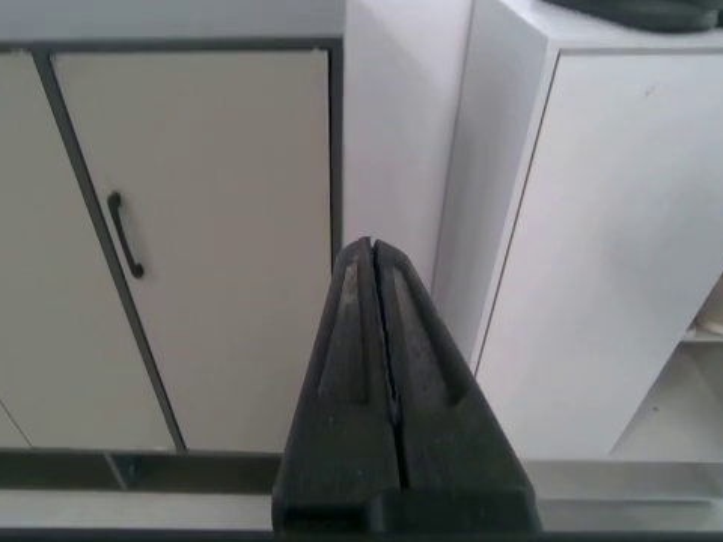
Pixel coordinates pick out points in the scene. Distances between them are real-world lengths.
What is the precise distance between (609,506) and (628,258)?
0.453m

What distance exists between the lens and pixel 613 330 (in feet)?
1.658

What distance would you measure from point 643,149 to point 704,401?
1.642ft

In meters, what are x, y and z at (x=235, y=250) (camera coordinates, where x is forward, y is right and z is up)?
(0.430, -0.111, 0.018)

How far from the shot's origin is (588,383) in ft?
1.820

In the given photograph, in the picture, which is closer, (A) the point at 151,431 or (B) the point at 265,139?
(B) the point at 265,139

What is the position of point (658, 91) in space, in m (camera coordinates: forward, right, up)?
(0.363, 0.211, 0.128)

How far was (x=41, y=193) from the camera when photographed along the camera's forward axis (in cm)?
38.9

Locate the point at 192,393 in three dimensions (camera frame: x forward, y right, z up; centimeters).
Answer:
(54.9, -19.4, -14.0)

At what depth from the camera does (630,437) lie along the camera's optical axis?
672 millimetres

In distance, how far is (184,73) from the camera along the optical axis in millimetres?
338

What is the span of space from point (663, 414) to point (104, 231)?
0.736 meters

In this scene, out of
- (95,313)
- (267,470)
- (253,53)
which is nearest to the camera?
(253,53)

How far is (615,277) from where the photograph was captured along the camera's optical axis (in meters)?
0.463

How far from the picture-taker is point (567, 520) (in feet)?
2.313

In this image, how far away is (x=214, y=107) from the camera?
353 mm

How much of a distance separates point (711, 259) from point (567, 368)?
16.8 centimetres

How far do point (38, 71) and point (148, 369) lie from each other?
31.0cm

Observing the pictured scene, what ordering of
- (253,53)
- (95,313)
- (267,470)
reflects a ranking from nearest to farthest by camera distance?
1. (253,53)
2. (95,313)
3. (267,470)

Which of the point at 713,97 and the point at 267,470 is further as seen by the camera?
the point at 267,470

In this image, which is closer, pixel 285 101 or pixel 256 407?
pixel 285 101

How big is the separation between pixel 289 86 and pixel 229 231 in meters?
0.135

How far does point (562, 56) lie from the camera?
0.348 m
